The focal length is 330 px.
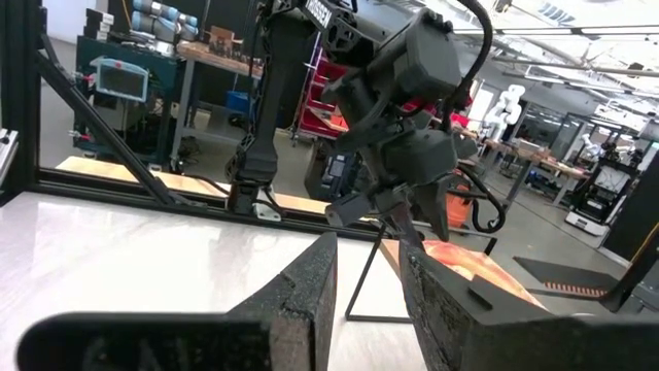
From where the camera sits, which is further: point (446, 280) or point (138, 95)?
point (138, 95)

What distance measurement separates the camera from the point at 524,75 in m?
4.977

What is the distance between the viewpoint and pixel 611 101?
4.803 meters

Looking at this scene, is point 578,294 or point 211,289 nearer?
point 211,289

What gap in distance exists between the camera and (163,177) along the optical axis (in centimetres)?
72.1

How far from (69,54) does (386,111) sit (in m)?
4.558

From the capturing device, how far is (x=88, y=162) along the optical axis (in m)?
0.678

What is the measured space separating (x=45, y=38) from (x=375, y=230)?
2.229 feet

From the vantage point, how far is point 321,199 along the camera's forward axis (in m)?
3.001

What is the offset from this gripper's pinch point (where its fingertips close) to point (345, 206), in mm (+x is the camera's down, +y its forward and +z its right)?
(0, 213, 4)

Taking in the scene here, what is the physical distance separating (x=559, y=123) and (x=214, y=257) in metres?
5.767

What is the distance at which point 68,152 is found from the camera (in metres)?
2.228

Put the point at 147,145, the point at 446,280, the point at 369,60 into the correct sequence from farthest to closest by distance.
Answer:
the point at 147,145 > the point at 369,60 > the point at 446,280

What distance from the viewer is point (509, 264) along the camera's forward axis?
2.942 meters

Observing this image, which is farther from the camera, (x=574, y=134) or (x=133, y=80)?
(x=574, y=134)

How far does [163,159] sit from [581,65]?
5567 millimetres

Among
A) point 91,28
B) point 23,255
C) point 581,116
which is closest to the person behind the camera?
point 23,255

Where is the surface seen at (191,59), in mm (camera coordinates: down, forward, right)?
(-898, 2315, -976)

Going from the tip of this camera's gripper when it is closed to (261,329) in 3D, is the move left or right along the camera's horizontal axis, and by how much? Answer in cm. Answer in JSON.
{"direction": "left", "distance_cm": 1.8}

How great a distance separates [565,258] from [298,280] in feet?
14.515

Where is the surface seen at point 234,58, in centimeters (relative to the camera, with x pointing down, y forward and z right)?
(-102.7, 263.3, -76.4)

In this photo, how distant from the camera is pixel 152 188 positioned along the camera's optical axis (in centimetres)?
59.1

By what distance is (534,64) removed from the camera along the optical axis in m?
4.894

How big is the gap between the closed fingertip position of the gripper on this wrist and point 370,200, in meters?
0.222

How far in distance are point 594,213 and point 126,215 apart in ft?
18.654

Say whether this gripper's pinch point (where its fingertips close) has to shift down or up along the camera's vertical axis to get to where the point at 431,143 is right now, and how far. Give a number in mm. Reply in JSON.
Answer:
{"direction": "up", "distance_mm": 59}

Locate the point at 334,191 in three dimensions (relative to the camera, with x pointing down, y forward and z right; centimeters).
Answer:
(3.3, 300.2, 3.5)
